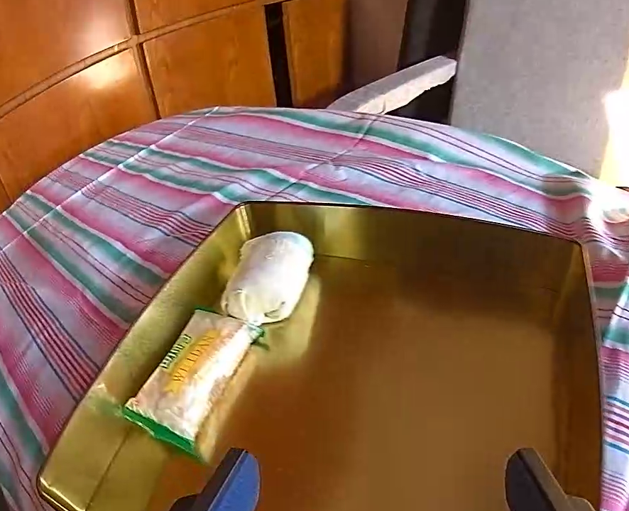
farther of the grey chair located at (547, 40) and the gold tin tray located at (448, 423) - The grey chair
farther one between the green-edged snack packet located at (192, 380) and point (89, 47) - Point (89, 47)
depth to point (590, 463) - 15.9 cm
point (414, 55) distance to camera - 104.6 cm
